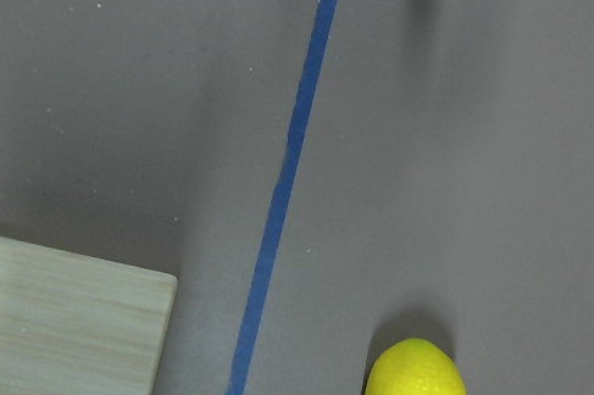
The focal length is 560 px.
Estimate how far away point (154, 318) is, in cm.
30.4
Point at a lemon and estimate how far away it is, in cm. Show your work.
Pixel: (415, 383)
Opposite edges: (368, 379), (461, 379)
Size in pixels = 461 − 368 = 93 px
Physical size ≈ 4.9 cm
Distance = focal length × physical size / size in pixels = 560 × 4.9 / 93 = 29.5 cm
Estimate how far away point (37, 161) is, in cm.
31.2
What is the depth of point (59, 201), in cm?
31.2
